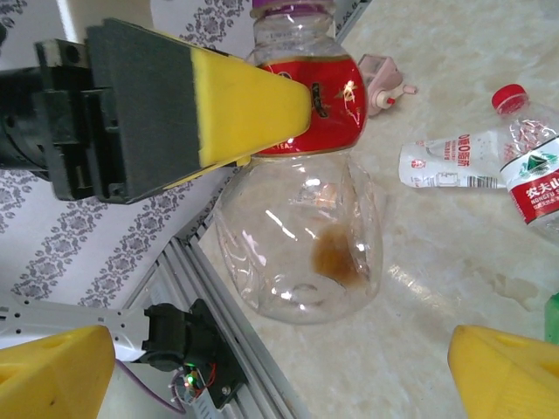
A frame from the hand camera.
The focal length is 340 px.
Query: Estimate how far from the lens pixel (194, 113) is. Use centimeters. Answer in a sentence.
Result: That's 10.6 centimetres.
Query: In this picture, how far from the camera is pixel (140, 259)? Use centimeters. Tell me briefly.
Result: 81.1 centimetres.
Query: How far from the camera would you say pixel (431, 300) is? Use centimeters. Tell me briefly.
Result: About 40.5 centimetres.
Query: If I'm looking through this camera, how far away is pixel (434, 127)? Use centimeters. Answer in a sentence.
Result: It's about 49.2 centimetres away.
Query: What distance is pixel (124, 60) from the camera at? Use centimeters. Tell me briefly.
Result: 10.6 centimetres or so.
